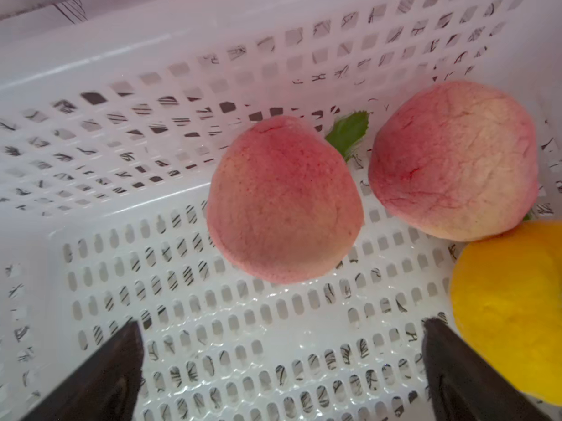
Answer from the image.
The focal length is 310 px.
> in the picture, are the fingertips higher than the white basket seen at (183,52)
no
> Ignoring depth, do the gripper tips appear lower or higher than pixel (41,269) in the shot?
lower
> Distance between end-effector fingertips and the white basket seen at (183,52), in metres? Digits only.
0.092
